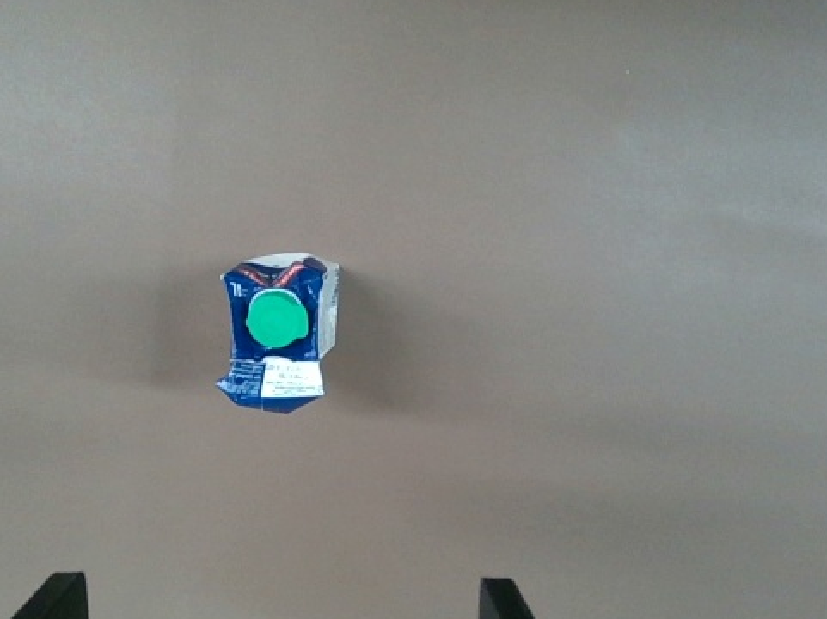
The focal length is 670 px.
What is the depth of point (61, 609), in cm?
13.5
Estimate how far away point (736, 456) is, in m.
0.582
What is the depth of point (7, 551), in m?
0.614
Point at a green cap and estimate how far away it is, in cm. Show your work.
Location: (279, 322)
Opposite edges: (263, 291), (288, 342)
Apparent size = sqrt((288 - 263)^2 + (342 - 291)^2) = 57 px
Actual size ≈ 3.2 cm
Distance from the camera = focal length * actual size / apparent size = 670 * 3.2 / 57 = 37.6 cm
